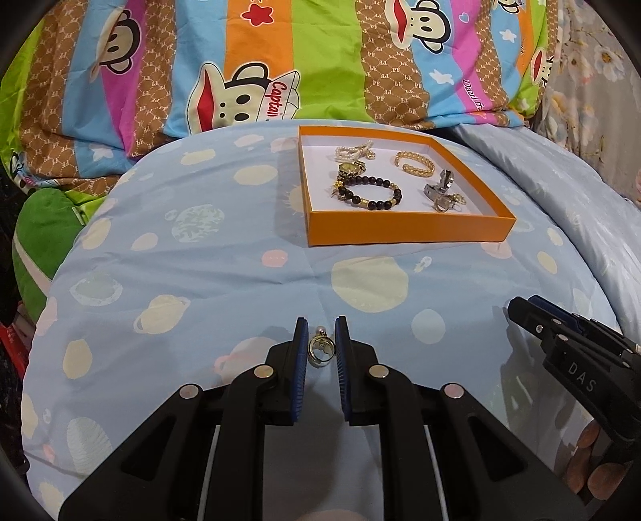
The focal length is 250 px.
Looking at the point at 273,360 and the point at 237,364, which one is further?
the point at 237,364

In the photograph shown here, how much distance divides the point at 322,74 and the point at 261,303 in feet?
1.479

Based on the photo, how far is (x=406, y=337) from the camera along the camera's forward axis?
0.141 m

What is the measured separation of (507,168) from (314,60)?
1.375 feet

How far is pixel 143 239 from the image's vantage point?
0.186 meters

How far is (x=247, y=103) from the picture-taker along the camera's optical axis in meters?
0.376

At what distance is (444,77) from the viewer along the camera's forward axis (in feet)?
1.355

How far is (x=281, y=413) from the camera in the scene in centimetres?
6.2

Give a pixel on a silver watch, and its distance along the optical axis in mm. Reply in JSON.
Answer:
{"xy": [439, 188], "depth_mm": 248}

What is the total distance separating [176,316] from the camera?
141mm

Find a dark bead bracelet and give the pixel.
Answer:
(373, 194)

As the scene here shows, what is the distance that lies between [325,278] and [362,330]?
0.149ft

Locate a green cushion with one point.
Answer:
[44,237]

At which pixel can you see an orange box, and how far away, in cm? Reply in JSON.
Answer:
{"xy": [409, 231], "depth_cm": 18.5}

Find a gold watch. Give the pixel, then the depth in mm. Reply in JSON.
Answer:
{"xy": [351, 168], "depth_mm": 253}

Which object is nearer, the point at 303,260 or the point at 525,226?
the point at 303,260

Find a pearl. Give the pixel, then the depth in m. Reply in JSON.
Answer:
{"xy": [319, 350], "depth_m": 0.129}

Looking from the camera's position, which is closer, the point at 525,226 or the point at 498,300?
the point at 498,300

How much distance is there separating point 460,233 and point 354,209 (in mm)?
100

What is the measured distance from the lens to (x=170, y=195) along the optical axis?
231 millimetres

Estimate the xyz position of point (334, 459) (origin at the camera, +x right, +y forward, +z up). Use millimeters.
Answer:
(7, 93, -99)

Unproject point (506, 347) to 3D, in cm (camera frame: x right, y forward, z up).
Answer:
(13.4, 13.2, -6.3)

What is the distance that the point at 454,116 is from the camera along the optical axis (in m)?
0.435
